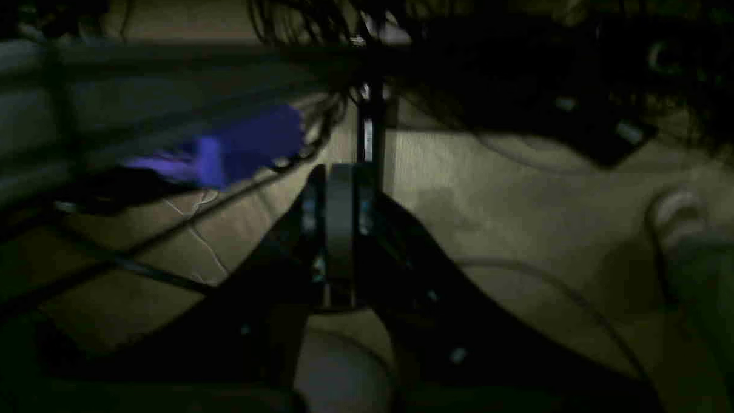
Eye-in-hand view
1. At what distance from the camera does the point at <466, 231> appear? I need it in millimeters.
894mm
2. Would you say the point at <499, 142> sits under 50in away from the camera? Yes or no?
yes
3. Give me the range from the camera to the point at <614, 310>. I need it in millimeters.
858mm
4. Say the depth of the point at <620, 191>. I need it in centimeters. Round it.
76cm
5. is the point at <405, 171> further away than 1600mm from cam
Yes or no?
no
